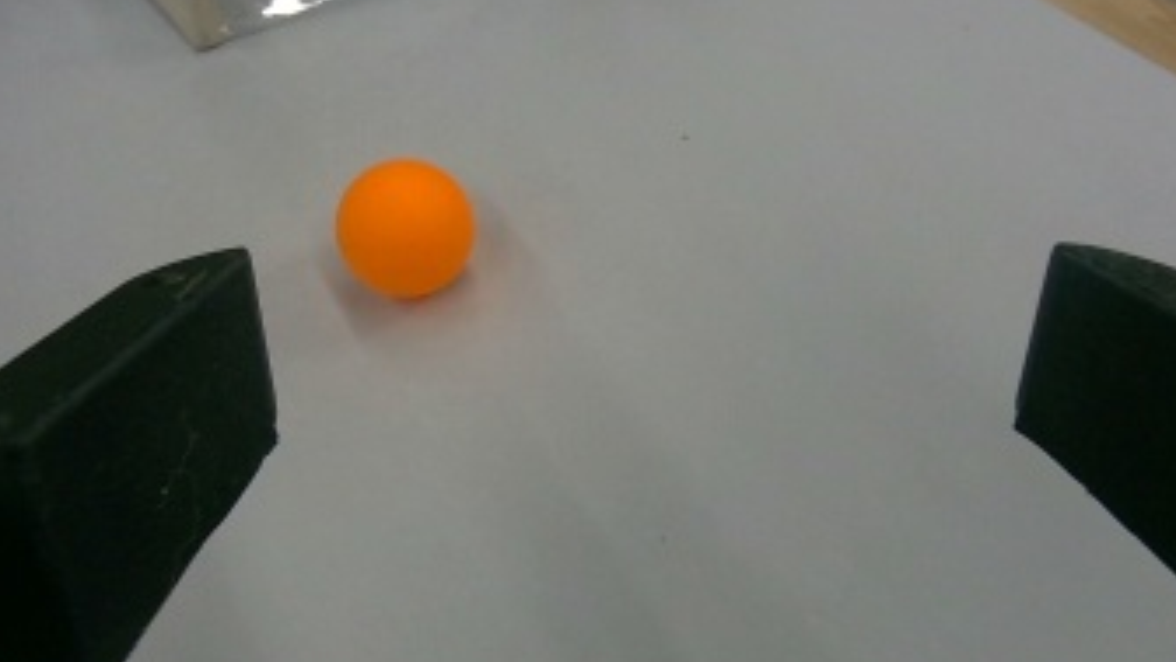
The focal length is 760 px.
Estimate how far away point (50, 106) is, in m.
0.28
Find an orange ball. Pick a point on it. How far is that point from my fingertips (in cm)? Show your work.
Where the fingertips would meet: pixel (649, 345), depth ≈ 11.2 cm
Orange ball: pixel (404, 222), depth ≈ 20.9 cm
Ahead = object depth − fingertip depth = 20.9 − 11.2 = 9.7 cm
Right of the fingertips ≈ -6.0 cm
Down from the fingertips ≈ -2.7 cm
Distance = √(ahead² + right² + down²) = √(9.7² + (-6.0)² + (-2.7)²) = 11.7 cm
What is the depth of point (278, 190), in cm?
25.6
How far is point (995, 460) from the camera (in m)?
0.21
